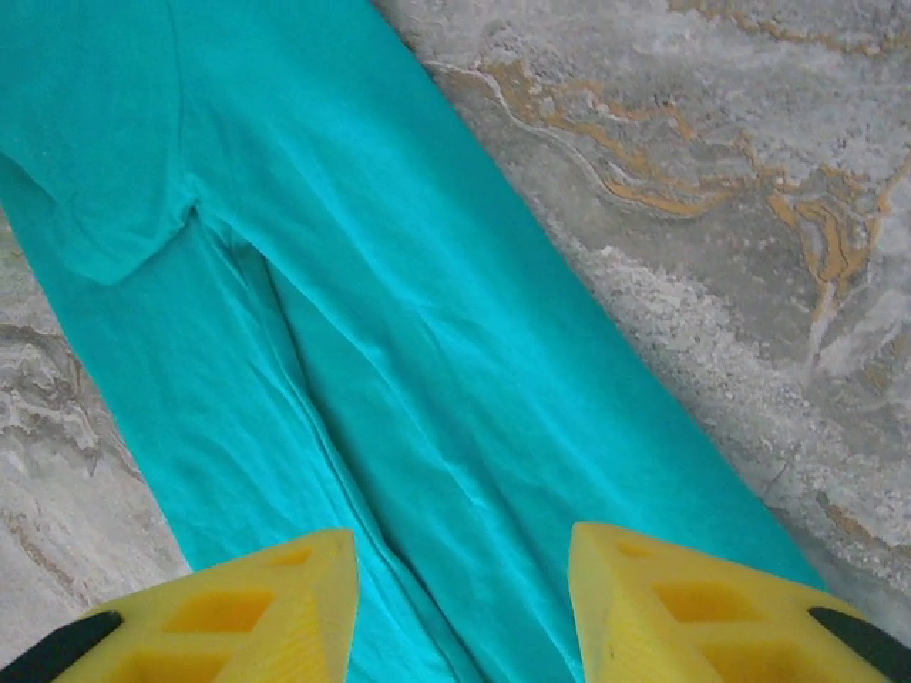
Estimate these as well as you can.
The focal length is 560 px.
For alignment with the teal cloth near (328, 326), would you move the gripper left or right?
left
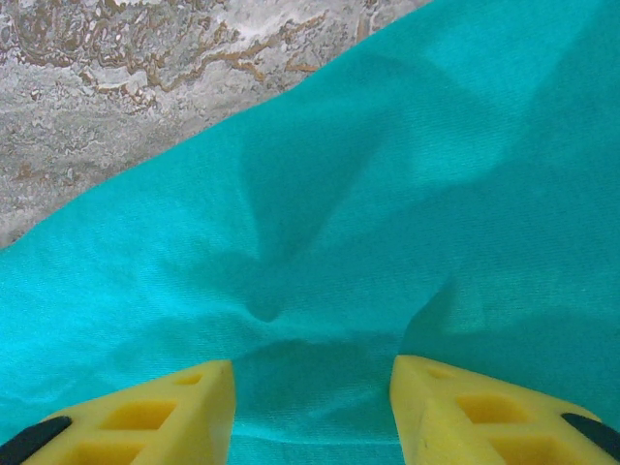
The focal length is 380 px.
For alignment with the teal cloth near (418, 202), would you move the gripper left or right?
right
